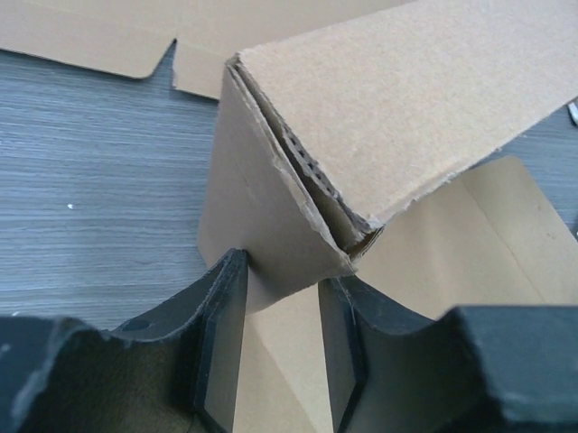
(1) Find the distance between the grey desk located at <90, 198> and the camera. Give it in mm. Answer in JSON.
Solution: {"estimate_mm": 240}
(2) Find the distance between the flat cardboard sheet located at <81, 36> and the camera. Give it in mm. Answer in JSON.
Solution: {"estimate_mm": 273}
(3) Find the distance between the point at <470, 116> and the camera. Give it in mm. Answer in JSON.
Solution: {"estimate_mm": 96}
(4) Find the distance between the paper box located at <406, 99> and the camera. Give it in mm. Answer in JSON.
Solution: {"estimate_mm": 97}
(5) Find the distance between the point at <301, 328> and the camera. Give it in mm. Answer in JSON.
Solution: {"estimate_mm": 255}
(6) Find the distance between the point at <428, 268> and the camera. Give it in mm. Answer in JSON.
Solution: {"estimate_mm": 307}
